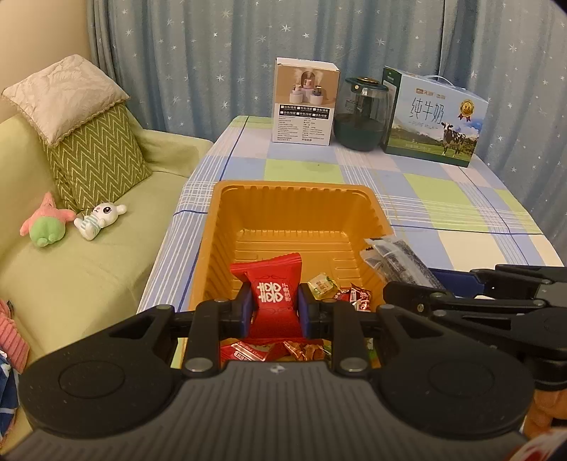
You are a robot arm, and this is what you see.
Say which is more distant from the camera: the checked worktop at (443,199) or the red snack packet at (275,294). The checked worktop
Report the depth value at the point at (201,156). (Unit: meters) 1.001 meters
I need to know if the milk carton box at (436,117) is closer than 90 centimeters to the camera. Yep
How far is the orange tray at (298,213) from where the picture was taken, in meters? 0.364 meters
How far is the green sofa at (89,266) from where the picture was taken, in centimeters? 67.7 centimeters
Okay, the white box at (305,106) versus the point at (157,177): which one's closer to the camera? The white box at (305,106)
